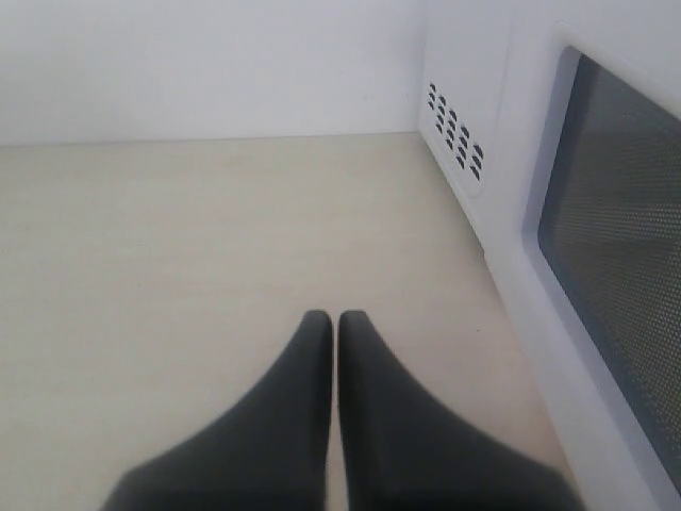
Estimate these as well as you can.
camera distance difference the spot at pixel [34, 363] vs the spot at pixel [395, 458]:
30.1cm
camera-to-spot at pixel [661, 434] distance:
24.1cm
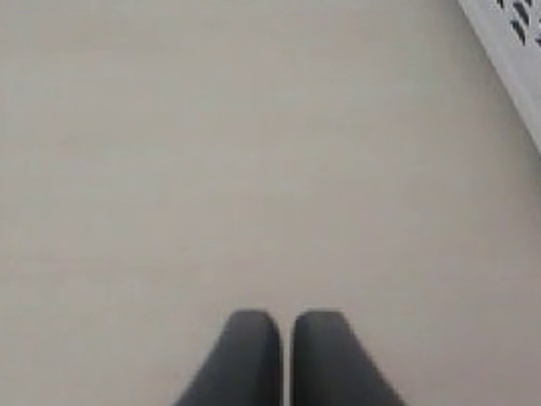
camera distance difference the spot at pixel [47, 181] vs the spot at pixel [270, 366]:
37.7cm
camera-to-spot at pixel [284, 125] distance:
51.3cm
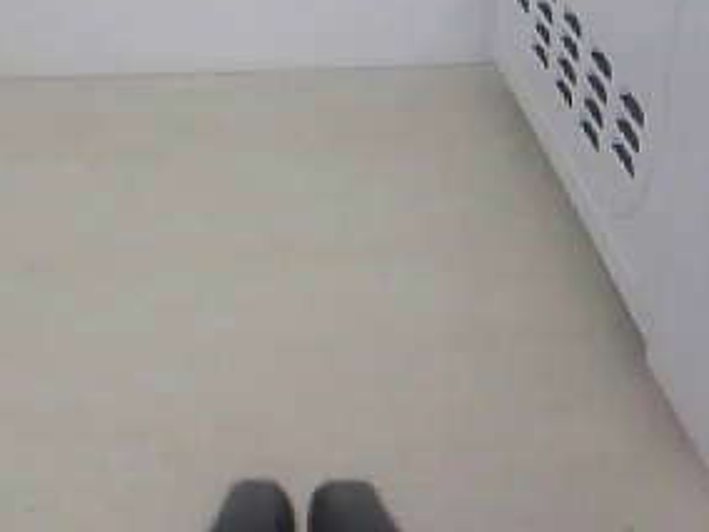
camera distance difference the spot at pixel [223, 33] vs the spot at pixel [433, 390]:
21.6cm
camera-to-spot at pixel [448, 505] distance:
38.6cm
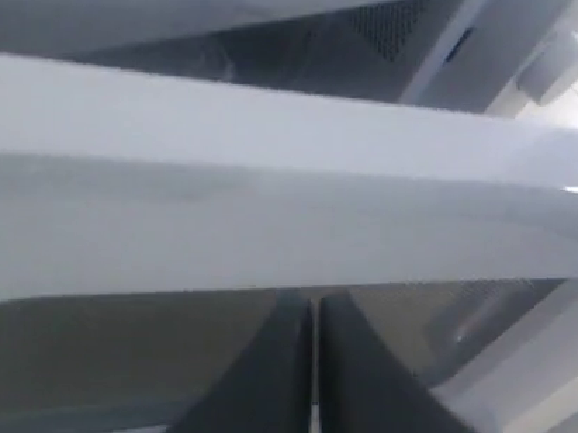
camera-to-spot at pixel [339, 342] distance:
9.8cm
